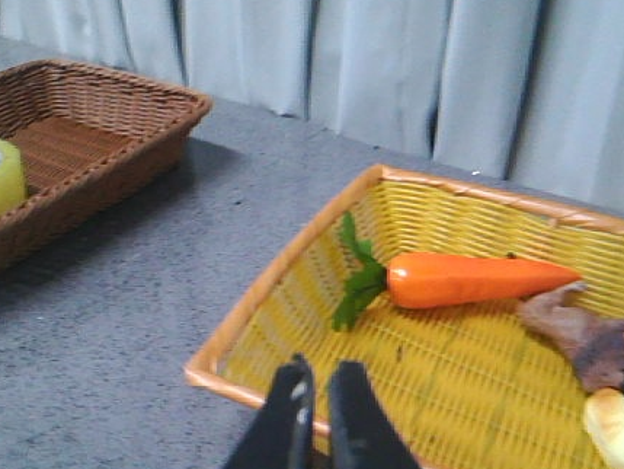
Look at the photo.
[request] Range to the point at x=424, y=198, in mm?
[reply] Around 574 mm.
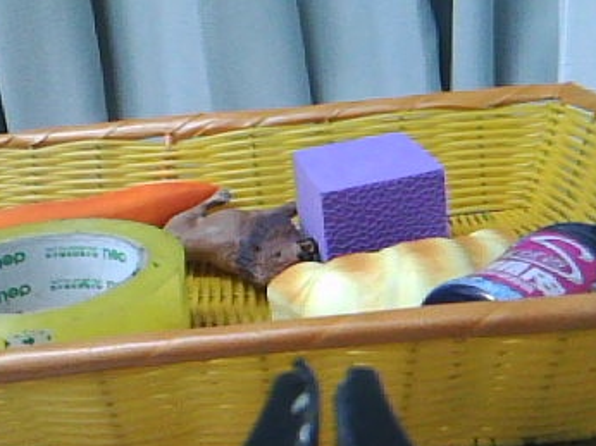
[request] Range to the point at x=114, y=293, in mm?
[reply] Around 299 mm.
